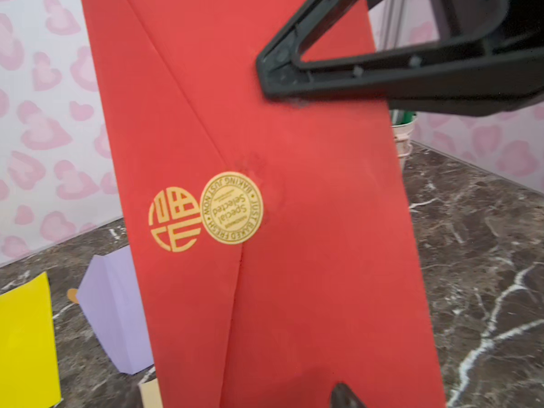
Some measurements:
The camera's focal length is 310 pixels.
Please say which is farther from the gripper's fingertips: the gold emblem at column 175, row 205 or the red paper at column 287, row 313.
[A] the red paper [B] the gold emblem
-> B
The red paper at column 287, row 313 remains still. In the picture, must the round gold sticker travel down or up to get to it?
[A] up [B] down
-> B
